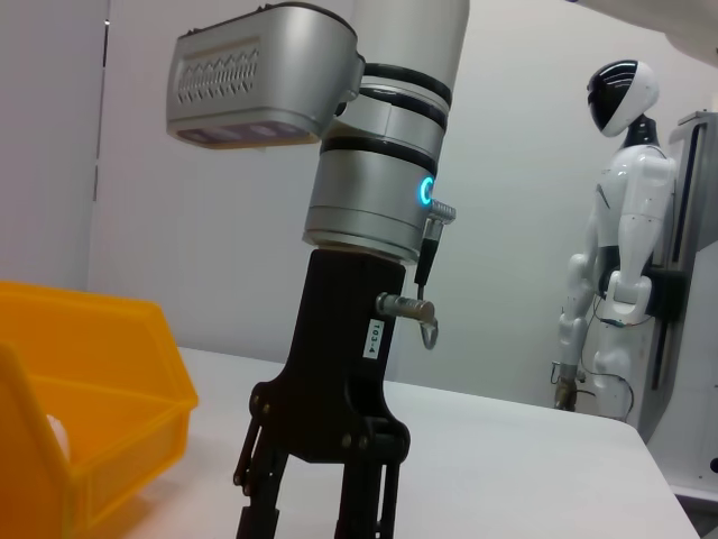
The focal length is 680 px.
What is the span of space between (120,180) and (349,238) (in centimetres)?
60.8

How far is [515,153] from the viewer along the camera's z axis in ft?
8.289

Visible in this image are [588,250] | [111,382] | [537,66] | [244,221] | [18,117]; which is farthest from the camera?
[537,66]

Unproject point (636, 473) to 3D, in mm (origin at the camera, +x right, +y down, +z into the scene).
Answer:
(237, 168, 575)

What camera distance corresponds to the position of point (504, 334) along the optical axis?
2.582 metres

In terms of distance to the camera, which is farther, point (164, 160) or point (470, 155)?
point (470, 155)

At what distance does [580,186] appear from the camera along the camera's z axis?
8.255 feet

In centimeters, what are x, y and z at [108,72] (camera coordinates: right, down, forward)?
(-29.3, -24.1, 83.2)

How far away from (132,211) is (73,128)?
4.63 inches

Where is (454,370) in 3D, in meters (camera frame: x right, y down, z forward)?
(0.395, 0.374, 2.616)

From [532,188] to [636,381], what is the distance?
2.994ft

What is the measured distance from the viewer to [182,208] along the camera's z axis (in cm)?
83.5

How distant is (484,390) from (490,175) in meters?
0.812

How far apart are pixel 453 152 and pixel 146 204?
1859mm

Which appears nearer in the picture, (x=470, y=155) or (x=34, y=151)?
(x=34, y=151)

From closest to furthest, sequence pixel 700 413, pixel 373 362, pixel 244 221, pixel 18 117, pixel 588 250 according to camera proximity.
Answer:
pixel 373 362
pixel 18 117
pixel 244 221
pixel 700 413
pixel 588 250

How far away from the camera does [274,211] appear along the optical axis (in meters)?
0.822

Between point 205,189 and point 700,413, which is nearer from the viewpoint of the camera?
point 205,189

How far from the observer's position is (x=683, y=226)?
6.129 ft

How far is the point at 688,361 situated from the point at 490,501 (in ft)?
5.080

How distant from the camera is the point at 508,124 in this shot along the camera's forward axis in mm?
2516

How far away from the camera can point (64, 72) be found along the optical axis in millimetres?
747

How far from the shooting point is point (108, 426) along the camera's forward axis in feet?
1.462
